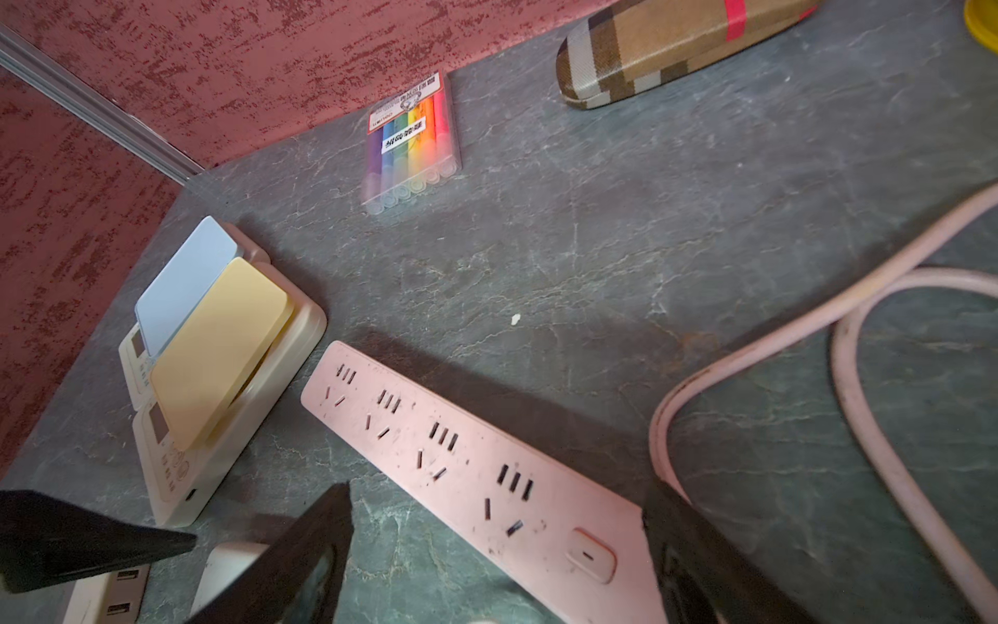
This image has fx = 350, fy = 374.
How far off are the gripper fingertips from the pink power strip at pixel (459, 459)? Reply in plain English.
approx 0.072m
How far in front of the tool tip does the pale blue plate at pixel (186, 286) sit along the tool axis, ignoring sideways offset? Reply in plain English.
0.263m more.
Which way should I jog the tool to line it up with the yellow plate at pixel (217, 351), left or right? Reply in plain English.
Confirmed: left.
Does the end effector have to travel left to line up with the pale blue plate at pixel (186, 286)? Reply YES or NO.
YES
Distance of the yellow plate at pixel (217, 351) from the lens? Reply in plain English.
It's roughly 0.280m from the lens.
